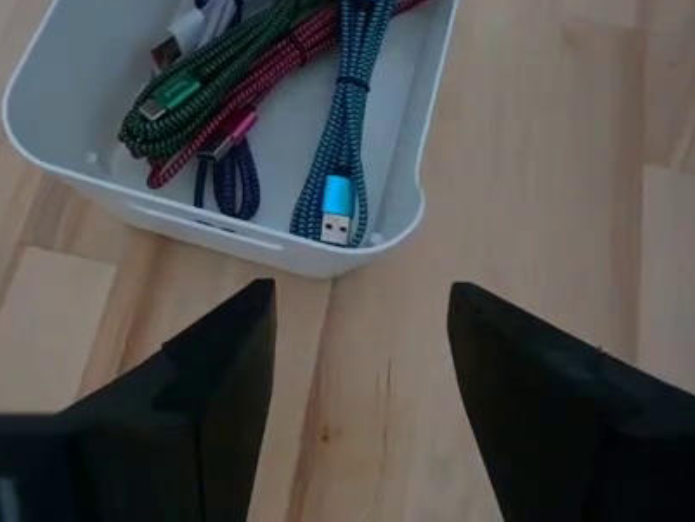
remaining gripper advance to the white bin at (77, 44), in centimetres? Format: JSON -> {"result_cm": 11.4}
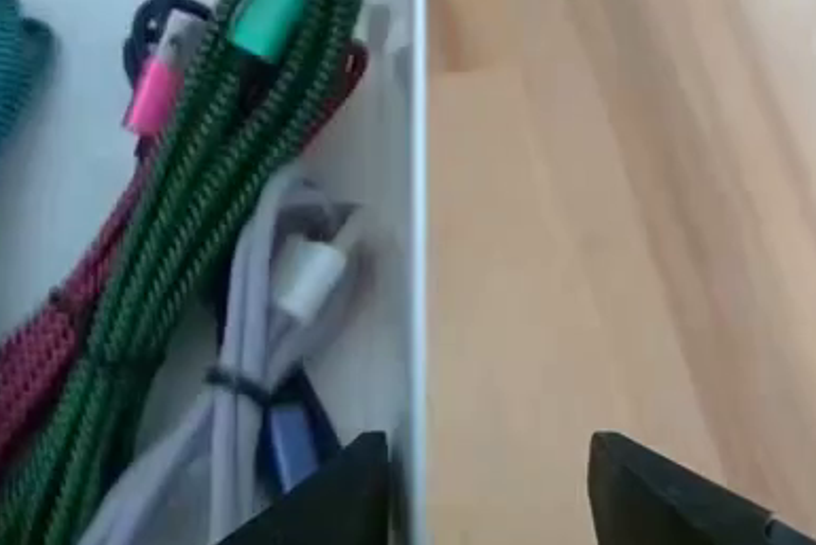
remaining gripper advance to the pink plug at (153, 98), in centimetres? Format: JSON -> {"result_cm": 6.0}
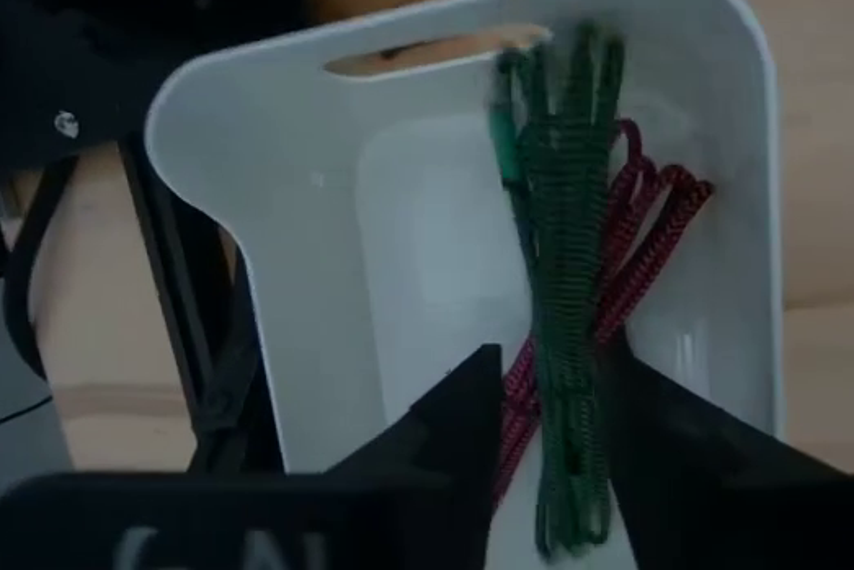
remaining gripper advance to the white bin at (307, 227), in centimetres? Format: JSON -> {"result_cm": 8.1}
